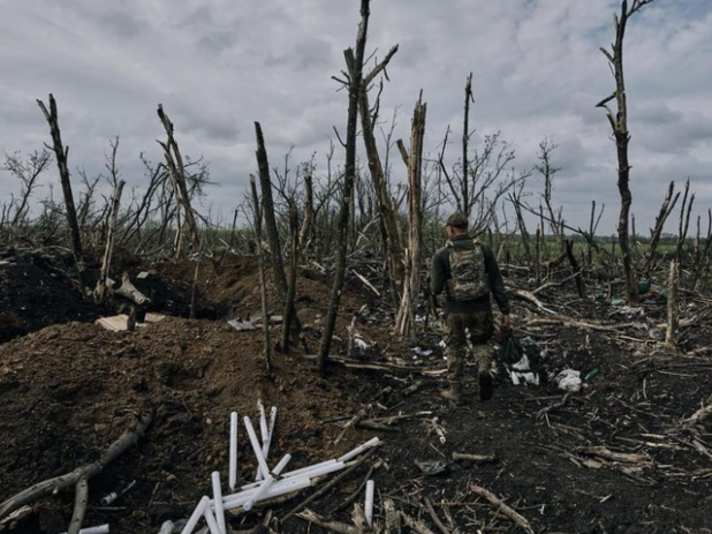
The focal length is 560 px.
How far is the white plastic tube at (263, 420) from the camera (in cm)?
462.5
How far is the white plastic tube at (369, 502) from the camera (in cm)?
389.5
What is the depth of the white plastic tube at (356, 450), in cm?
446.9
